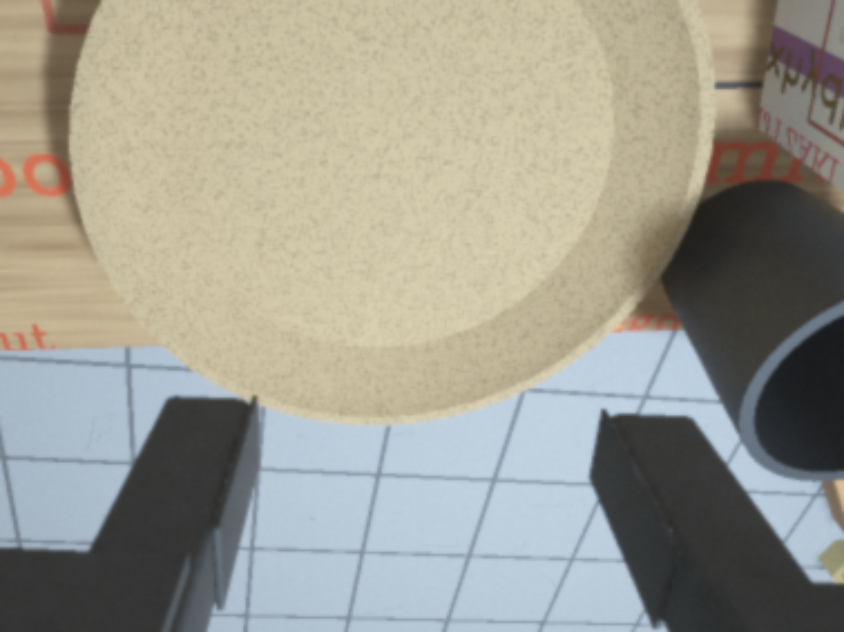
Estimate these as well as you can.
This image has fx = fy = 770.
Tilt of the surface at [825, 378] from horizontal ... 84 deg
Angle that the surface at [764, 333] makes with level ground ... 85 deg
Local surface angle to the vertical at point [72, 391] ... 90 deg
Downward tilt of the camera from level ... 55 deg
